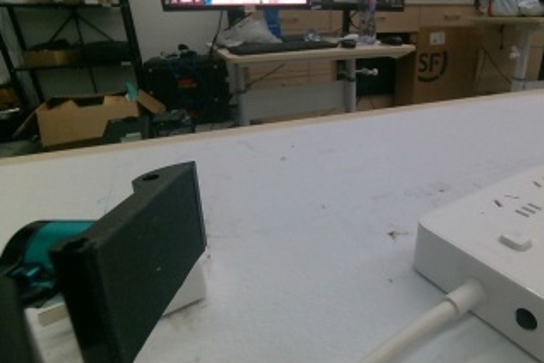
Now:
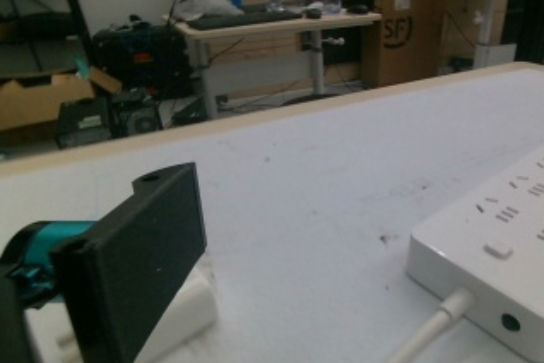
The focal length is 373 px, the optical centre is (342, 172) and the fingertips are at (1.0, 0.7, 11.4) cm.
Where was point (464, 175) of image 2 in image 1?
[486, 181]
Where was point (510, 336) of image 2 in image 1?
[526, 336]
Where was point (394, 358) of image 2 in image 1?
[386, 344]
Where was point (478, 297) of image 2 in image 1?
[489, 289]
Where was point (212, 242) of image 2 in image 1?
[214, 228]
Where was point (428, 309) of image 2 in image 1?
[432, 302]
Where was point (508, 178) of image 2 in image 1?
[533, 178]
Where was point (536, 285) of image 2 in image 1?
out of view
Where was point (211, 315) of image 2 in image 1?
[199, 294]
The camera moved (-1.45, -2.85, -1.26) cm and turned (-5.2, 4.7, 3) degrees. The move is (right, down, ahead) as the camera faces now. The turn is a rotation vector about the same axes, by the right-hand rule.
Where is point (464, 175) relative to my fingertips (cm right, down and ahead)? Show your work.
Match in image 1: (486, 181)
Lens distortion: small
With the camera's turn undone = (486, 181) rotated by (5.2, -4.7, -3) degrees = (452, 141)
Parallax in y = 141 - 175 = -34 px
Pixels from centre = 141 - 172 = -31 px
Depth = (focal length * move down - pixels from centre * move ahead) / parallax = (373 * (-2.85) - (-31) * (-1.26)) / (-34) = (-1063.05 - 39.06) / (-34) = -1102.11 / (-34) = 32.4 cm
Right of the camera = (x - centre x) * depth / focal length = (464 - 342) * 32.4 / 373 = 10.6 cm
Down from the camera = (y - centre y) * depth / focal length = (175 - 172) * 32.4 / 373 = 0.3 cm
Offset = (right, down, depth) - fingertips = (10.6, 0.3, 32.4) - (1.0, 0.7, 11.4) = (9.6, -0.4, 21.0) cm
Would the fingertips close on that exact spot? no
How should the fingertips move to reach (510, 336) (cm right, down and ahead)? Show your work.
Match in image 1: (526, 336)
Lens distortion: small
With the camera's turn undone = (526, 336) rotated by (5.2, -4.7, -3) degrees = (491, 284)
Parallax in y = 284 - 336 = -52 px
Pixels from centre = 284 - 172 = 112 px
Depth = (focal length * move down - pixels from centre * move ahead) / parallax = (373 * (-2.85) - 112 * (-1.26)) / (-52) = (-1063.05 - (-141.12)) / (-52) = -921.93 / (-52) = 17.7 cm
Right of the camera = (x - centre x) * depth / focal length = (510 - 342) * 17.7 / 373 = 8.0 cm
Down from the camera = (y - centre y) * depth / focal length = (336 - 172) * 17.7 / 373 = 7.8 cm
Offset = (right, down, depth) - fingertips = (8.0, 7.8, 17.7) - (1.0, 0.7, 11.4) = (7.0, 7.1, 6.3) cm
Would the fingertips close on that exact spot? no
